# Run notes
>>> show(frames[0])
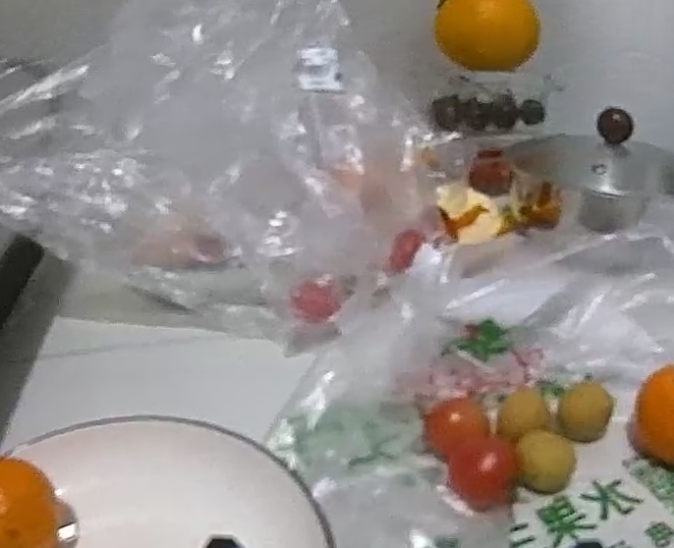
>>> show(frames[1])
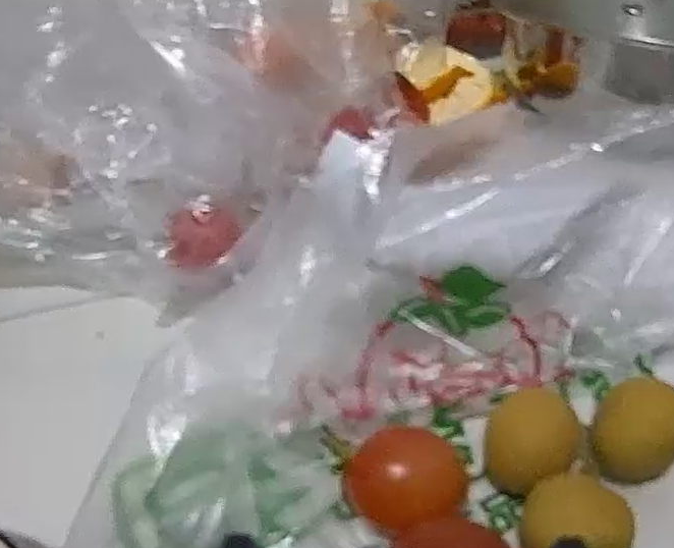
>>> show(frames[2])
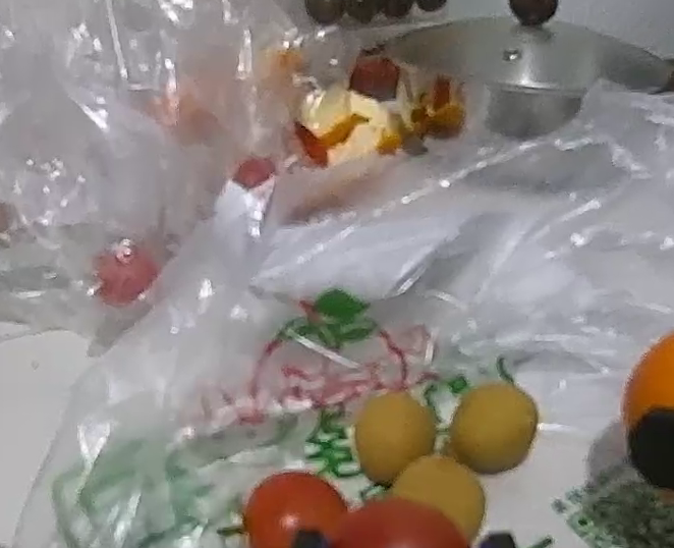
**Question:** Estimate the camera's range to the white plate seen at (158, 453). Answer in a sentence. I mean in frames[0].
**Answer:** Looking through the camera, the white plate seen at (158, 453) is about 0.240 m away.

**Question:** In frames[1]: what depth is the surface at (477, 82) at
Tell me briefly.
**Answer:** The depth of the surface at (477, 82) is 0.296 m.

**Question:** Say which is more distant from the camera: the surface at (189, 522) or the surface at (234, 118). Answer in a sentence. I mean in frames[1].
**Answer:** Of the surface at (189, 522) and the surface at (234, 118), the one sitting further away is the surface at (234, 118).

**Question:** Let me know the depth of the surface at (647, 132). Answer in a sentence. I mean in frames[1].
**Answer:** The estimated depth of the surface at (647, 132) from the camera is 0.152 m.

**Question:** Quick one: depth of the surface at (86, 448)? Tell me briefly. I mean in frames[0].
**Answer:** The depth of the surface at (86, 448) is 0.243 m.

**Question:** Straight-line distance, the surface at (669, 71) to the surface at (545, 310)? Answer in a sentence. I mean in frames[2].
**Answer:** Measured point to point, the surface at (669, 71) and the surface at (545, 310) are 0.210 m apart.

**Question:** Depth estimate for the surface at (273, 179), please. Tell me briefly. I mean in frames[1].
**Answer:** The surface at (273, 179) sits 0.236 m from the camera.

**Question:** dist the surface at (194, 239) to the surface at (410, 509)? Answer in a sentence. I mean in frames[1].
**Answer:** The surface at (194, 239) and the surface at (410, 509) sit about 0.139 m from each other.

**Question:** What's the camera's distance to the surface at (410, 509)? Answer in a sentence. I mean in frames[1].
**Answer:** Looking through the camera, the surface at (410, 509) is about 0.125 m away.

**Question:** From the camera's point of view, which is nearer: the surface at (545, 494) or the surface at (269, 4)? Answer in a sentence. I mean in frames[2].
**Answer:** In the depth comparison of the surface at (545, 494) and the surface at (269, 4), the closer one is the surface at (545, 494).

